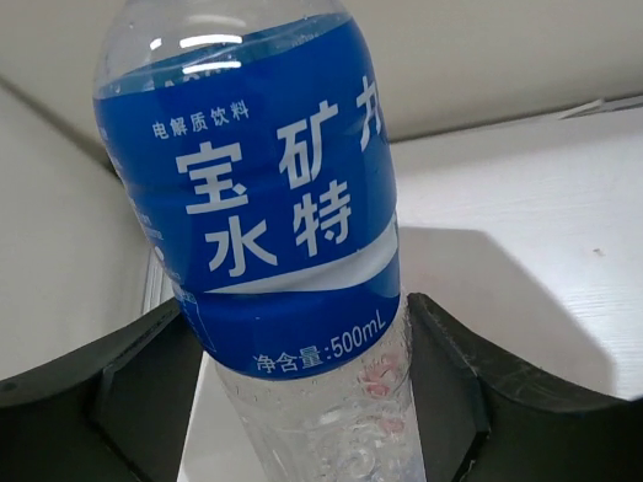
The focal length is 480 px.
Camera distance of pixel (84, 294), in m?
0.612 metres
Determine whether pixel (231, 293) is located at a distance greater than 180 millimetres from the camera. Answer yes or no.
no
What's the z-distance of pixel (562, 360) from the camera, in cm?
47.4 centimetres
